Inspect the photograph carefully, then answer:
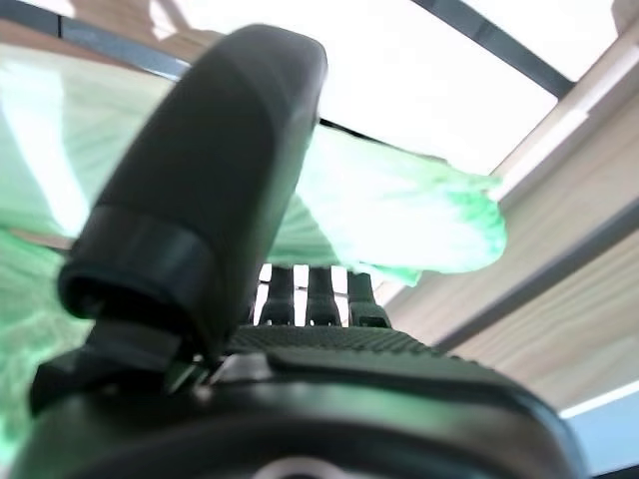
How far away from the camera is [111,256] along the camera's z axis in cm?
4.6

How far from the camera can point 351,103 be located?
17.1 centimetres

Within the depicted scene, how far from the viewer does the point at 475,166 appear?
0.209m

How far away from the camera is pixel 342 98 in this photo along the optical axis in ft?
0.552

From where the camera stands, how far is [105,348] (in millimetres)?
48

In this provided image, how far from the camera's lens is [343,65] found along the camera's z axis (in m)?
0.156

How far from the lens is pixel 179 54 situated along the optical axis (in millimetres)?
142
